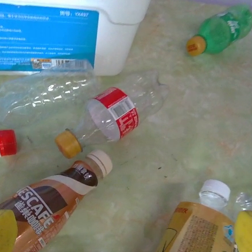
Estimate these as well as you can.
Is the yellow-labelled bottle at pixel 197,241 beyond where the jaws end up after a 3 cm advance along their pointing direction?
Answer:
yes
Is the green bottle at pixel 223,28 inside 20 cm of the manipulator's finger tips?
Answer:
no
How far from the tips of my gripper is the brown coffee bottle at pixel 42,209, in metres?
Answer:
0.130 m
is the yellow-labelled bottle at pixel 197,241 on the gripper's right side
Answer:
yes
